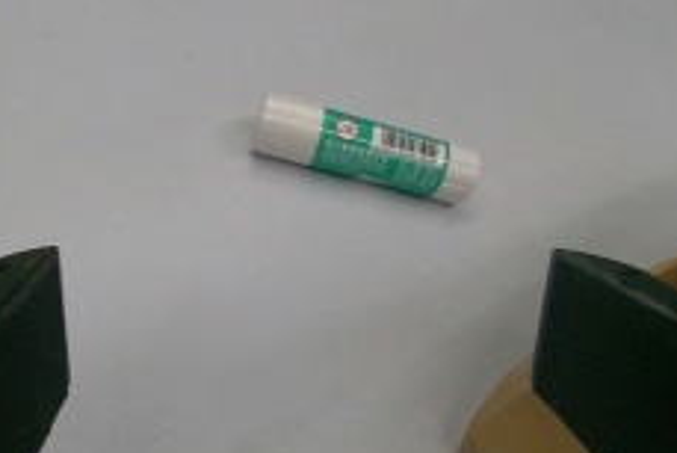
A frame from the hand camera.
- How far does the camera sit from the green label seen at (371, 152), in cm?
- ~26.8 cm
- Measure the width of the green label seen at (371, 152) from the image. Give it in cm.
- ~2.3 cm
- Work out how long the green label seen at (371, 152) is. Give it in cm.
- ~5.4 cm
